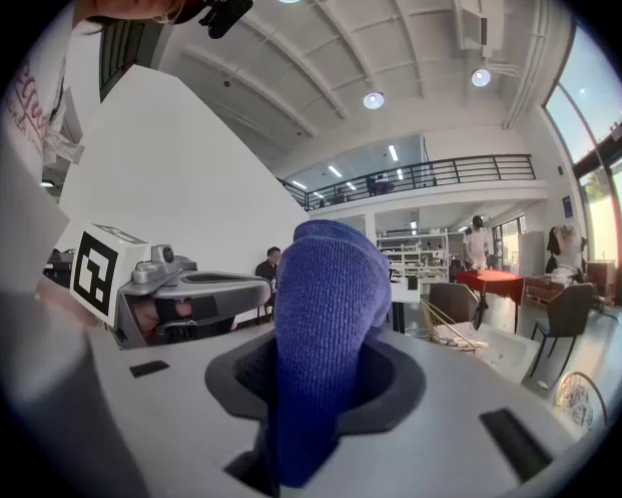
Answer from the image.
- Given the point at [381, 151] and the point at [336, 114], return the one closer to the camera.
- The point at [336, 114]
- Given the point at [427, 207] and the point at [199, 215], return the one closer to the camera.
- The point at [199, 215]
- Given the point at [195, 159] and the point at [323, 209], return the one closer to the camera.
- The point at [195, 159]
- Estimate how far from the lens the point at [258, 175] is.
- Approximately 2.36 m
